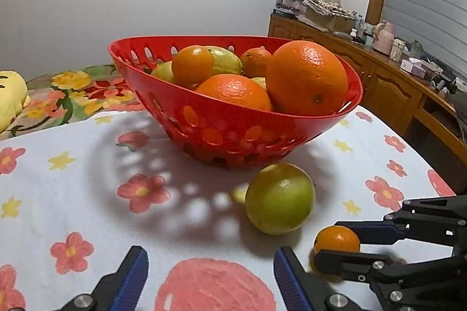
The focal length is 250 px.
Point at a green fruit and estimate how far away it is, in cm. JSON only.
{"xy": [279, 199], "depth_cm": 16.2}
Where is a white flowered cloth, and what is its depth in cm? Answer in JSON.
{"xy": [40, 214], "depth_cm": 18.1}
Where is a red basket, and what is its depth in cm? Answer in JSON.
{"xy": [218, 132], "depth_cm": 17.3}
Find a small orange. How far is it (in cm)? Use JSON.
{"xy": [238, 90], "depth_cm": 20.0}
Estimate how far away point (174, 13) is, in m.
1.66
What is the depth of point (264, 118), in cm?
14.7
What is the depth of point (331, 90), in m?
0.18
